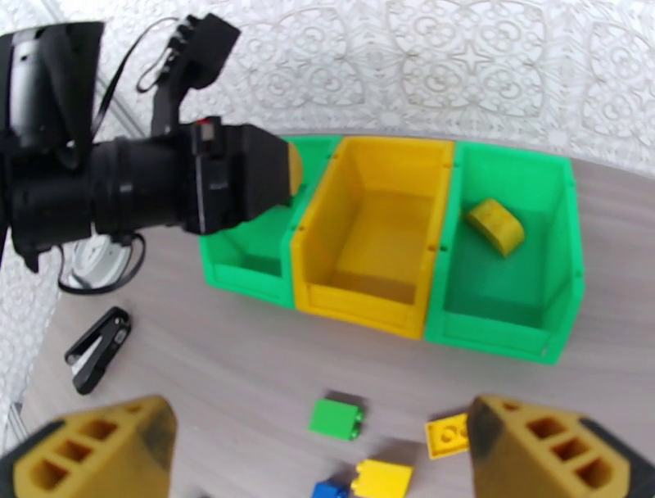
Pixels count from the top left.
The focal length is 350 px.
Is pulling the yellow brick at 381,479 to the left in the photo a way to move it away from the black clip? no
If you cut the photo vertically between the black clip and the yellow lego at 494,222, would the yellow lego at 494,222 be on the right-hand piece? yes
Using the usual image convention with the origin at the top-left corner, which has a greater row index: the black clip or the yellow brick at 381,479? the yellow brick
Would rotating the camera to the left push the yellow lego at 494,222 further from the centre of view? yes
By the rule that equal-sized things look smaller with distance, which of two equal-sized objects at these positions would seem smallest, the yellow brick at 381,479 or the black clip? the black clip
